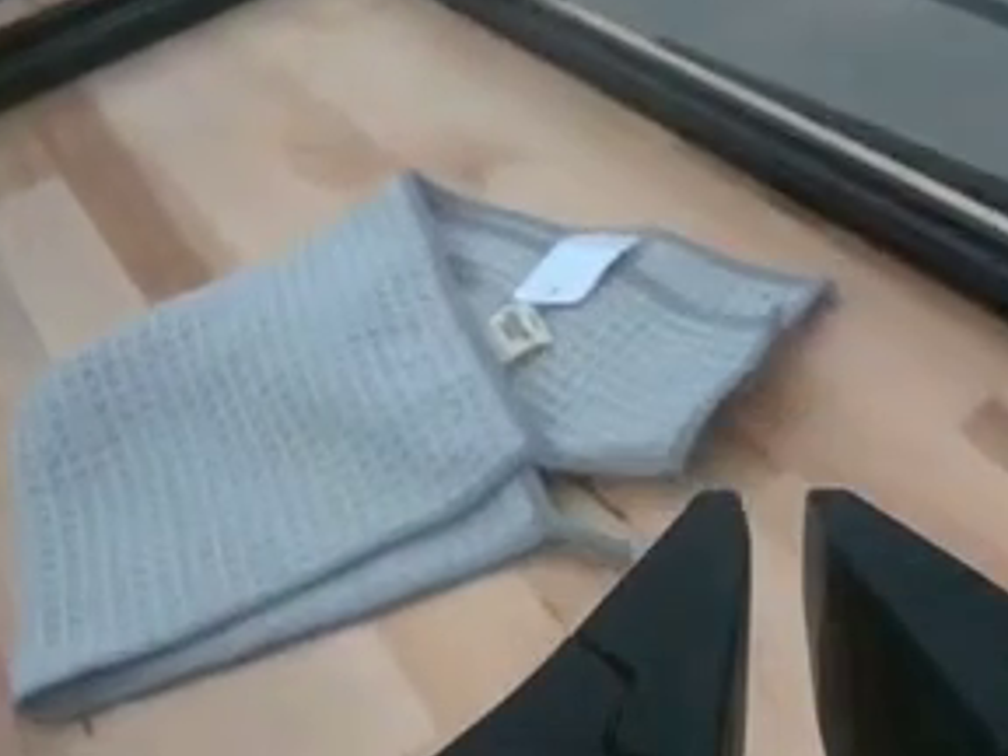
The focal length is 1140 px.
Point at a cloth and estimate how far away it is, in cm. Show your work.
Location: (288, 449)
Edge pixels: (19, 530), (746, 266)
Apparent size = √((746 - 19)² + (530 - 266)²) = 773 px
True size ≈ 27.1 cm
Depth = focal length · true size / apparent size = 1140 · 27.1 / 773 = 40.0 cm
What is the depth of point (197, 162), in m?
0.573
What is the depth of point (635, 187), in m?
0.490
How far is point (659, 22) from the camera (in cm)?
248.8
